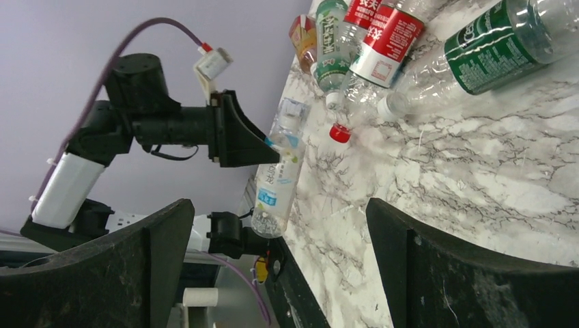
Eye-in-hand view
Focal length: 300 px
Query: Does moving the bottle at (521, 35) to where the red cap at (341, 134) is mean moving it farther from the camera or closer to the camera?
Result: farther
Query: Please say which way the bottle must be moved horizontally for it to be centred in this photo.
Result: left
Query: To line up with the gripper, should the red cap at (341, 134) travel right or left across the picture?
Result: left
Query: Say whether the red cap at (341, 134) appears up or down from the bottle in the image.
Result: down
